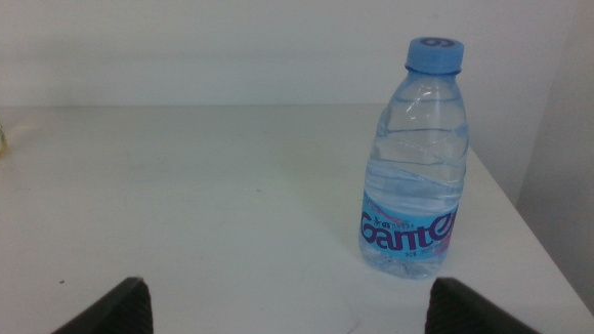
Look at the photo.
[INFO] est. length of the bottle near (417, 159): 0.166m
